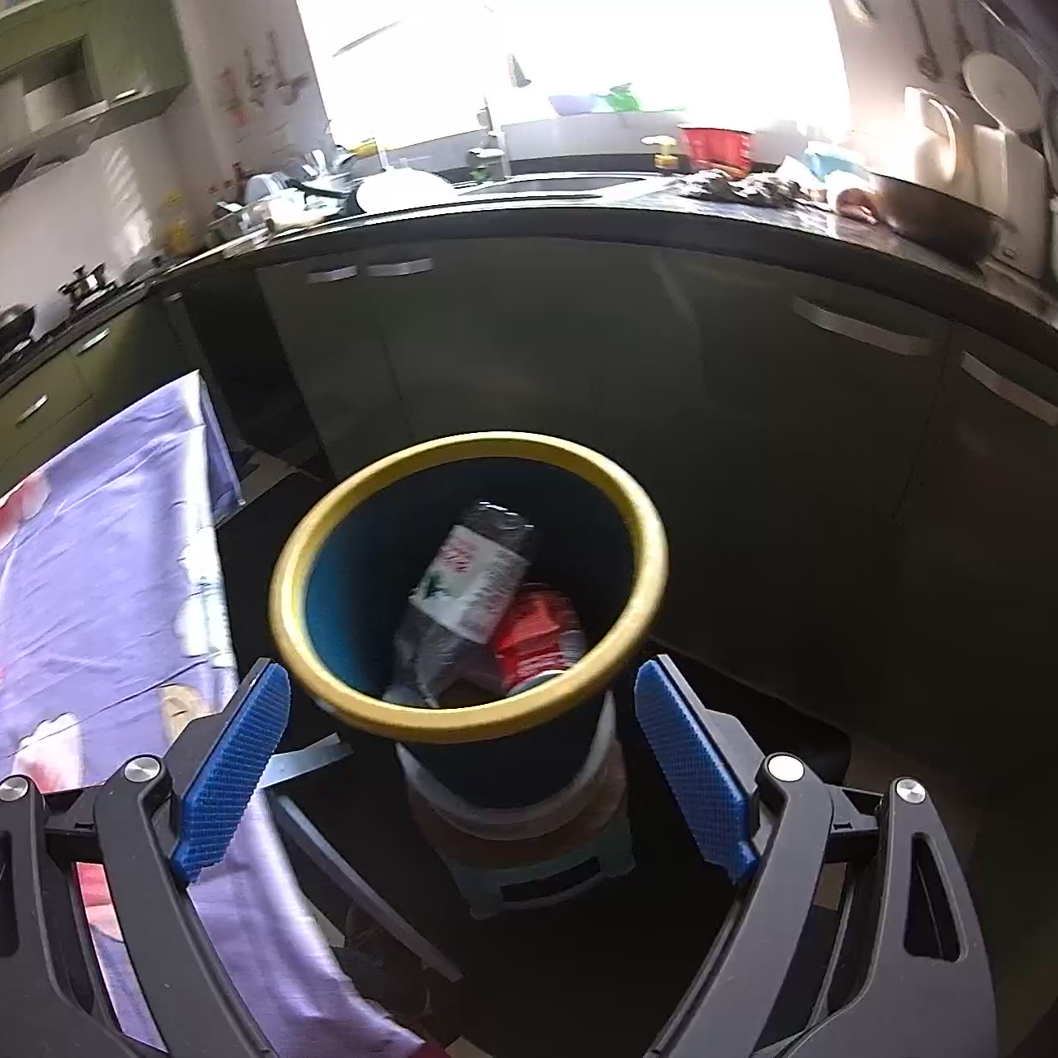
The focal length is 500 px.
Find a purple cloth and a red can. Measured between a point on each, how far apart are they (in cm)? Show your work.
Purple cloth: at (77, 554), depth ≈ 30.1 cm
Red can: at (539, 636), depth ≈ 34.8 cm
Gap in the image plane ≈ 35.0 cm
Depth gap = 34.8 − 30.1 = 4.7 cm
Straight-line distance = √(gap in the image plane² + depth gap²) = √(35.0² + 4.7²) = 35.3 cm
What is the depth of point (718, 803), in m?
0.067
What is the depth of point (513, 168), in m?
0.967
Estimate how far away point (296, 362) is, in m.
1.097
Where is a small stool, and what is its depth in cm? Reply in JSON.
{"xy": [535, 863], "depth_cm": 44.9}
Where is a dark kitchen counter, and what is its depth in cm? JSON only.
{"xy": [624, 220], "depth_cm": 42.3}
